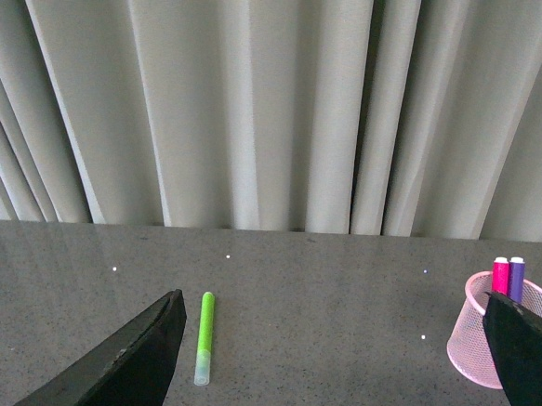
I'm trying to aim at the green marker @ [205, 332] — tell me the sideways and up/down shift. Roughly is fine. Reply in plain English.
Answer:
Translate 0.12m to the left and 0.26m down.
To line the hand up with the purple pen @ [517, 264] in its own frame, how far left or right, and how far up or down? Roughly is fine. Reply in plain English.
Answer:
It's 0.22m to the right and 0.15m down in the gripper's frame.
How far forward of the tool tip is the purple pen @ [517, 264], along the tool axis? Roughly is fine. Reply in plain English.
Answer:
The purple pen @ [517, 264]: 0.23m.
